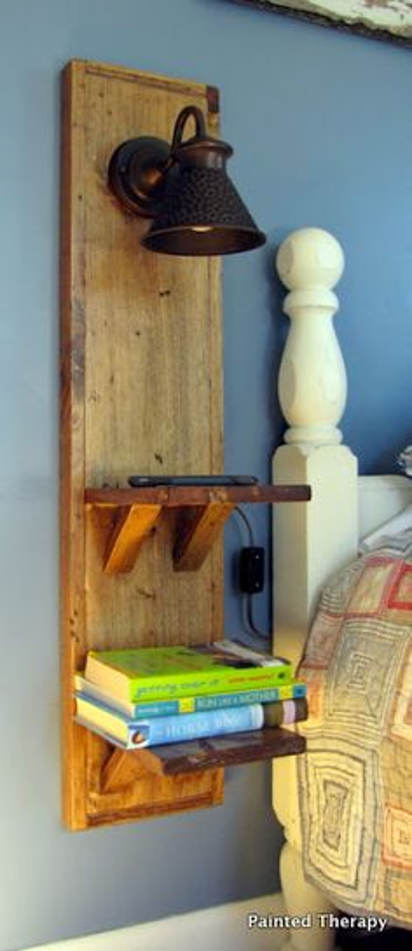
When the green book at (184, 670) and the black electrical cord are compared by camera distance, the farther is the black electrical cord.
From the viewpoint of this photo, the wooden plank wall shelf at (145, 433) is 1.7m away.
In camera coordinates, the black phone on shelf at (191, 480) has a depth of 1.6m.
